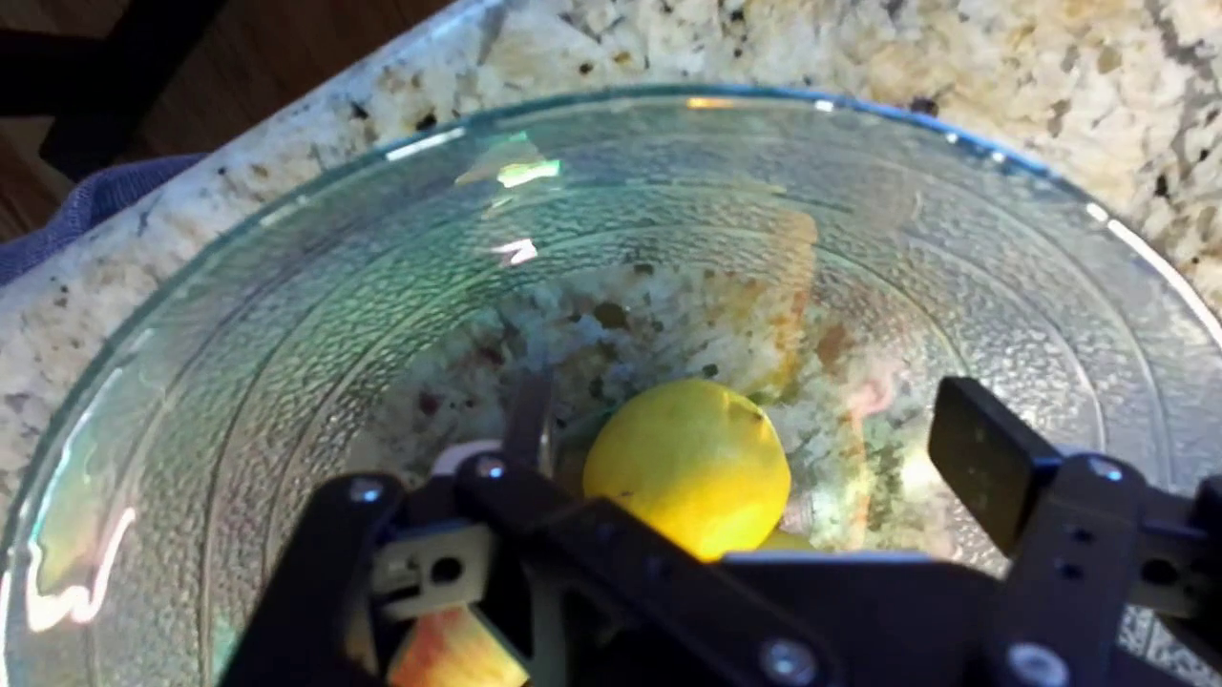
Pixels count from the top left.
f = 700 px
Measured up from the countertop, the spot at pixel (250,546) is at 50 millimeters.
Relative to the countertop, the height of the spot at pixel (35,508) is 104 millimeters.
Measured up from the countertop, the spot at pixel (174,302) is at 102 millimeters.
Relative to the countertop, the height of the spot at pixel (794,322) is 0 millimeters.
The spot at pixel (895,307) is 43 millimeters above the countertop.
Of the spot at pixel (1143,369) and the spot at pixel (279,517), the spot at pixel (279,517) is lower.
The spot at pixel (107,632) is 85 millimeters above the countertop.
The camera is 226 millimeters above the countertop.
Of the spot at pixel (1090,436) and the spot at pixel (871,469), the spot at pixel (1090,436) is higher.
